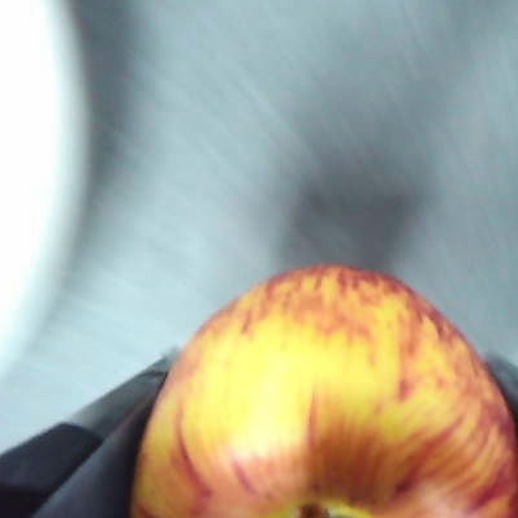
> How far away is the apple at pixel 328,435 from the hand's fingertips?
5.3 cm
